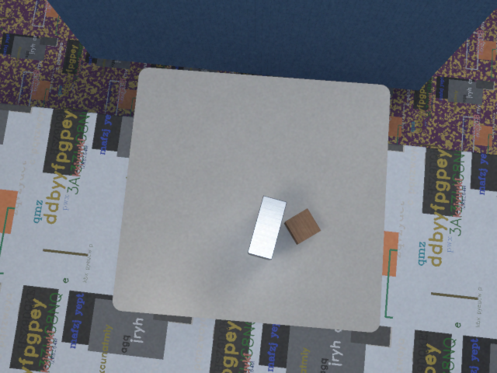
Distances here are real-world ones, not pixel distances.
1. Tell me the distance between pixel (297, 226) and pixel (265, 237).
10.7 cm
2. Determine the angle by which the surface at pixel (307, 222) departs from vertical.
90 deg
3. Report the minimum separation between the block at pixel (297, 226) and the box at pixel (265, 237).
0.7 cm
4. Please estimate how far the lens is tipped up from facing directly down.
8 deg
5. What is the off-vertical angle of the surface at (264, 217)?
90 deg
